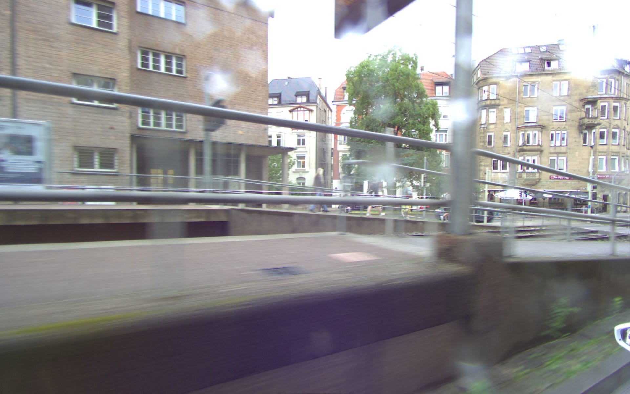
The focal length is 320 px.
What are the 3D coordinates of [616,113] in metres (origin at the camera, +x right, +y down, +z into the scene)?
(40.38, -11.17, 43.63)

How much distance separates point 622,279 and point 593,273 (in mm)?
879

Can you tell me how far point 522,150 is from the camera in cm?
4572

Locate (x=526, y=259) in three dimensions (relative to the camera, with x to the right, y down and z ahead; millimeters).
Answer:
(1978, 542, 3052)

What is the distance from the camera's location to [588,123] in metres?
43.8

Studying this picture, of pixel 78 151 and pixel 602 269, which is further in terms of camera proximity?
pixel 602 269

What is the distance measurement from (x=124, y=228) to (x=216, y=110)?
8.66 meters

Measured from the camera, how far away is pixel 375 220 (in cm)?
1288

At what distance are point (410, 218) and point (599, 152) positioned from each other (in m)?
45.9

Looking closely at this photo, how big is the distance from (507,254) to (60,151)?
3.41m

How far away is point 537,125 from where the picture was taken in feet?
148

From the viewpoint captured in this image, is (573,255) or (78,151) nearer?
(78,151)

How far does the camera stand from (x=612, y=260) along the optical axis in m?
4.06

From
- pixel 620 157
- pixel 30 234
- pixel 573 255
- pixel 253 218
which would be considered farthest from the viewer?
pixel 620 157

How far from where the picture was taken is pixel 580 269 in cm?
355

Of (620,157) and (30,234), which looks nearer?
(30,234)

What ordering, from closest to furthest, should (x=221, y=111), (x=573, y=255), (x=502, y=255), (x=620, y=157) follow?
(x=221, y=111) < (x=502, y=255) < (x=573, y=255) < (x=620, y=157)

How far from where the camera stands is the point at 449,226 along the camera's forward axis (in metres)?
2.67

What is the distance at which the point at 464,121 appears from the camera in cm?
256

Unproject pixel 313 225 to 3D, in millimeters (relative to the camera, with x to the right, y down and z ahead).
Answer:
(-123, 903, 11507)

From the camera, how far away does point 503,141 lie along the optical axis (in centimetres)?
4885

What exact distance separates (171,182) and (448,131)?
7.00 feet

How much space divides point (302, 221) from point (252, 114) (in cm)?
953
